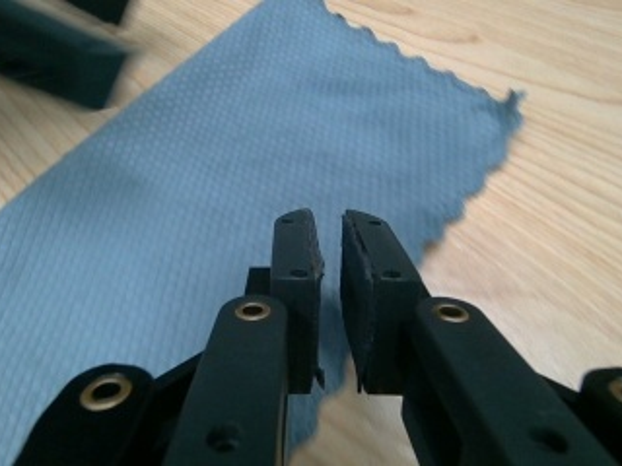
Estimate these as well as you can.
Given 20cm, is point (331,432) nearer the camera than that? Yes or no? Yes.
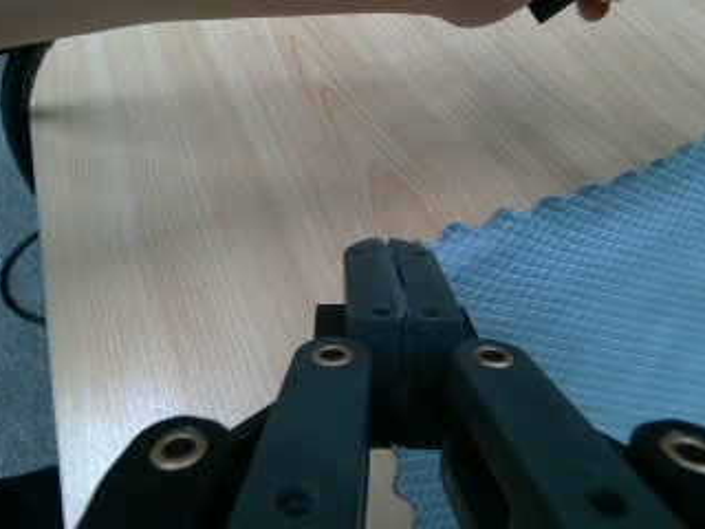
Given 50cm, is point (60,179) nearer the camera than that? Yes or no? Yes.
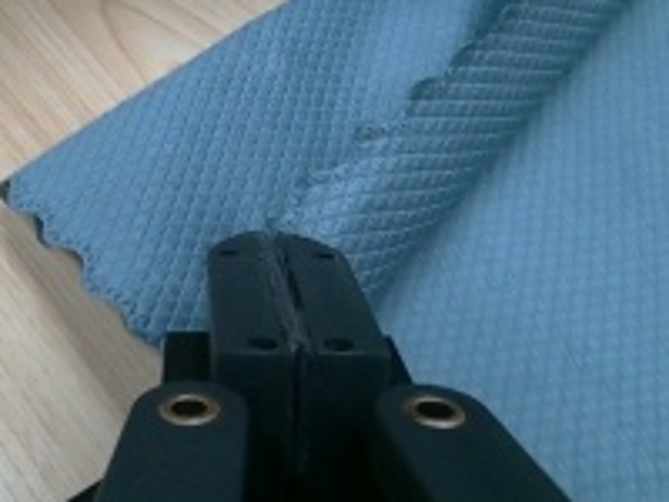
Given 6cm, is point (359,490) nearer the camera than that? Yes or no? No.
